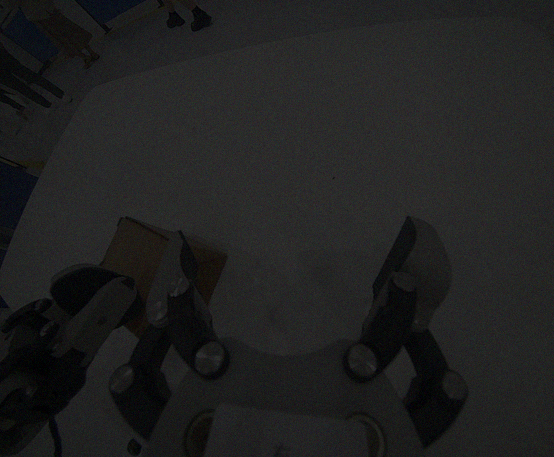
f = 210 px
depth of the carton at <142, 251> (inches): 7
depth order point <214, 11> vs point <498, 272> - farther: point <214, 11>
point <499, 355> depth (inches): 6
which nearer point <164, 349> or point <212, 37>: point <164, 349>
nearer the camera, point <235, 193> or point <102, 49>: point <235, 193>
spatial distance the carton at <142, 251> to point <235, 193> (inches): 5
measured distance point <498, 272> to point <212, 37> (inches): 103
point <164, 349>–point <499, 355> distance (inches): 9
